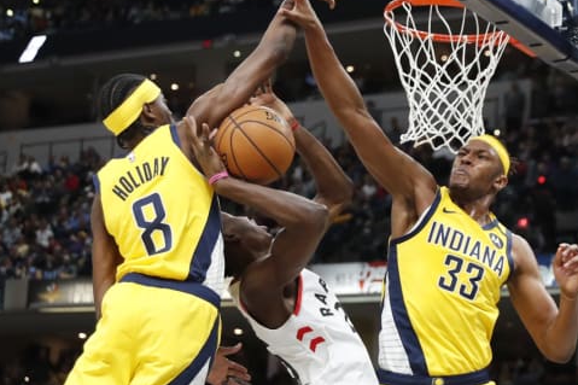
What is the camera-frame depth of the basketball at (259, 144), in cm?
490.6
